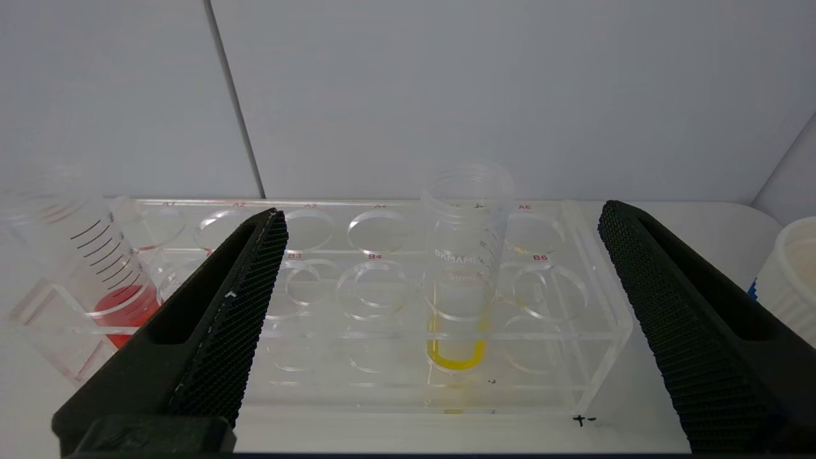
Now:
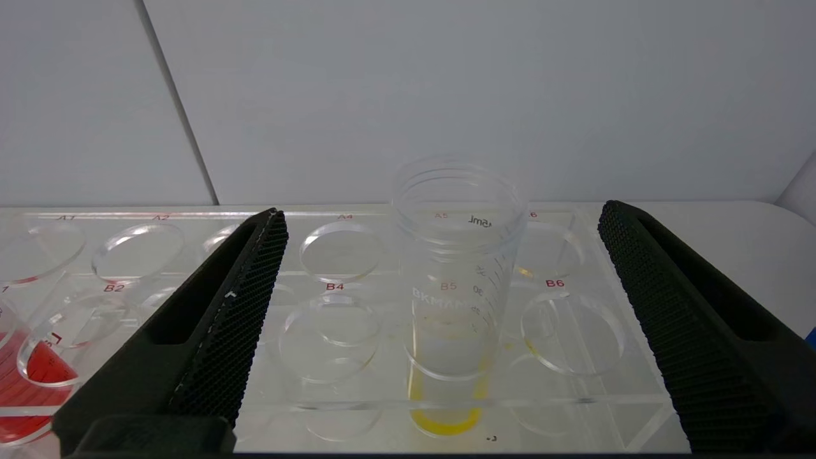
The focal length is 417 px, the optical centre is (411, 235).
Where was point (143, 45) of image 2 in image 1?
[215, 66]
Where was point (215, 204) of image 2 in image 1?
[263, 197]
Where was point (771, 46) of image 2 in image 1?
[736, 70]
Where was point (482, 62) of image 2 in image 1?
[491, 81]
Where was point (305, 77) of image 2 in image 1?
[344, 93]
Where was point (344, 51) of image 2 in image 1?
[377, 72]
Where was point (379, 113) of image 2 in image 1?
[404, 123]
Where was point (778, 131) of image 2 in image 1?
[749, 142]
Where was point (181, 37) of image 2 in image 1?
[246, 60]
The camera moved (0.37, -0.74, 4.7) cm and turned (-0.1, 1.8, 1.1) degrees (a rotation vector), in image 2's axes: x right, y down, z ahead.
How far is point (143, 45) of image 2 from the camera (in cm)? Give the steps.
Match in image 1: (215, 66)
Lens distortion: small
Corrected for the turn = (215, 66) rotated by (0.1, -1.8, -1.1) degrees = (195, 66)
Shift in x = 195 - 143 = 52 px
Pixels from centre = 195 - 411 = -216 px
Depth = (focal length * move right - pixels from centre * move ahead) / shift = (417 * 0.37 - (-216) * 4.7) / 52 = (154.29 - (-1015.2)) / 52 = 1169.49 / 52 = 22.5 cm
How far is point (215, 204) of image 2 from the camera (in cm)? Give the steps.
Match in image 1: (263, 197)
Lens distortion: small
Corrected for the turn = (263, 197) rotated by (0.1, -1.8, -1.1) degrees = (247, 199)
Shift in x = 247 - 215 = 32 px
Pixels from centre = 247 - 411 = -164 px
Depth = (focal length * move right - pixels from centre * move ahead) / shift = (417 * 0.37 - (-164) * 4.7) / 32 = (154.29 - (-770.8)) / 32 = 925.09 / 32 = 28.9 cm
